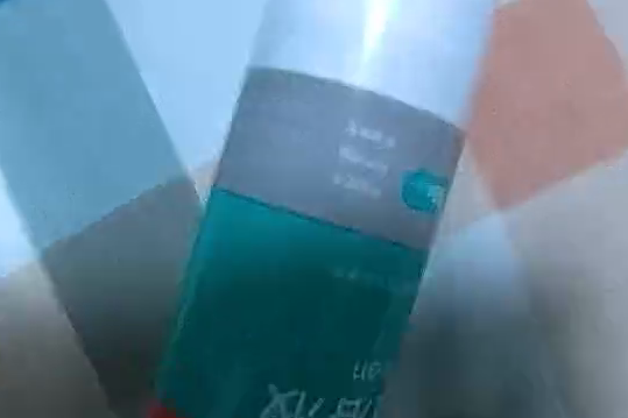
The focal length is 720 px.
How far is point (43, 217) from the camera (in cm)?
13.0
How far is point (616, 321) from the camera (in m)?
0.12
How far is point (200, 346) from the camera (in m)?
0.10
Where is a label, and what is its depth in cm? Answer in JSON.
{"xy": [331, 183], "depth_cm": 9.5}
